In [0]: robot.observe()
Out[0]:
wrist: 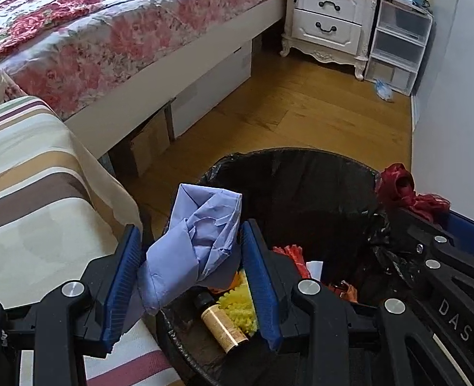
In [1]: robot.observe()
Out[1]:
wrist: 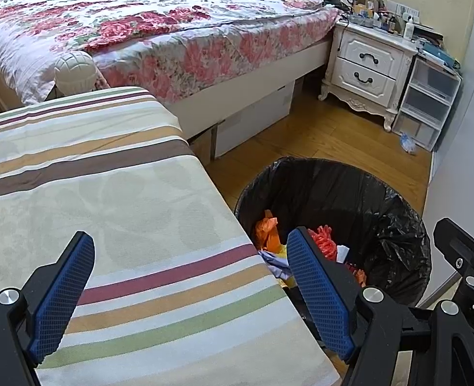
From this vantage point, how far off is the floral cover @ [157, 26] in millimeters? approximately 707 mm
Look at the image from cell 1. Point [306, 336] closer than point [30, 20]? yes
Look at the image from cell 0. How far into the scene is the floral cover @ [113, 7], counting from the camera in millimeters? approximately 583 mm
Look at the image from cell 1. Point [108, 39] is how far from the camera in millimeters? approximately 592 mm
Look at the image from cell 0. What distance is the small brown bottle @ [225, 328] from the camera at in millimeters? approximately 259 mm
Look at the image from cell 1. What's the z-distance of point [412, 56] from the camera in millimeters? approximately 1380 mm
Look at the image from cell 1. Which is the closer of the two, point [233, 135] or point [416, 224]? point [416, 224]
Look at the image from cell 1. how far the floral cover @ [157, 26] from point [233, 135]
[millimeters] approximately 675 mm
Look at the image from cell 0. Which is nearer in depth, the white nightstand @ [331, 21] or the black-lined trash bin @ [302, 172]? the black-lined trash bin
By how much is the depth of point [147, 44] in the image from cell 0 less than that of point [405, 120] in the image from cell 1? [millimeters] 928 mm
